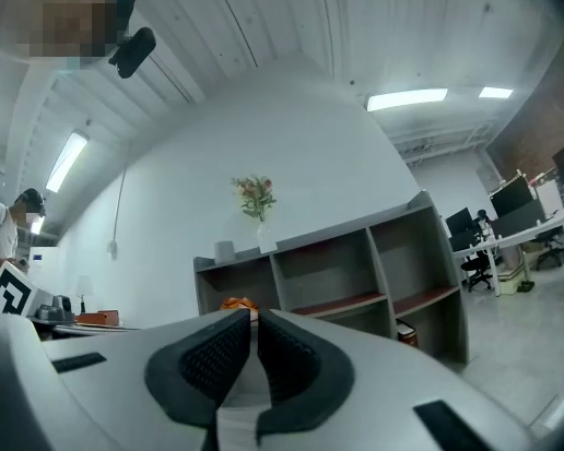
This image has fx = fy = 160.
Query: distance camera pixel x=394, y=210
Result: The distance between the lens and pixel x=394, y=210 is 613 mm.
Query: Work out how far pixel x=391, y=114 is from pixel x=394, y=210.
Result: From pixel x=391, y=114 to pixel x=394, y=210 it is 2515 mm.
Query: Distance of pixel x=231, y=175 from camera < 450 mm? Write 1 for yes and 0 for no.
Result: 0
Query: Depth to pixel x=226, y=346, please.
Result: From the lens, pixel x=226, y=346 is about 75 mm away.
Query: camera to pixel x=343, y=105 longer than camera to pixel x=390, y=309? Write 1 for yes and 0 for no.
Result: 1
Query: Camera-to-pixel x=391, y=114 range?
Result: The estimated depth of pixel x=391, y=114 from the camera is 2064 mm.
